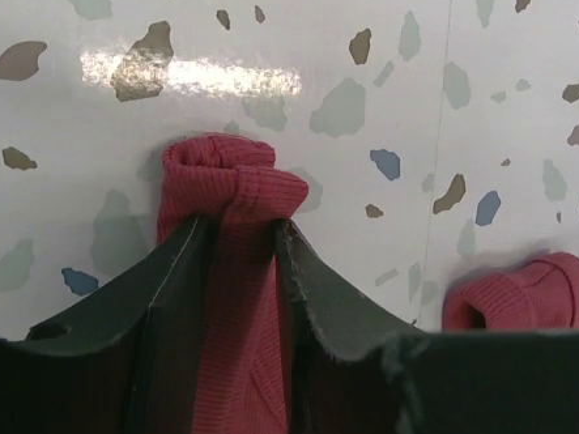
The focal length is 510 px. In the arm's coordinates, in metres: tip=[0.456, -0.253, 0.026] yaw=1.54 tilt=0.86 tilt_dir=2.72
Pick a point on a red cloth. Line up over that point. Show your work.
Red cloth: at (545, 296)
Spot straight below the gripper: (240, 228)
Offset right in the picture ≈ 0.124 m
Offset up in the picture ≈ -0.036 m
Picture right, in the arm's axes = (cos(yaw), sin(yaw)) = (cos(1.54), sin(1.54)) = (0.031, 1.000)
Picture up, in the arm's axes = (-sin(yaw), cos(yaw)) = (-1.000, 0.031)
Move = offset right · picture right + offset up · picture up = 0.124 · (0.031, 1.000) + (-0.036) · (-1.000, 0.031) = (0.040, 0.123) m
New position = tip + move = (0.456, -0.253) + (0.040, 0.123) = (0.496, -0.130) m
Length of the move = √(0.040² + 0.123²) = 0.129 m
Lined up before moving (within 0.02 m)? 0.129 ≥ 0.02, so no
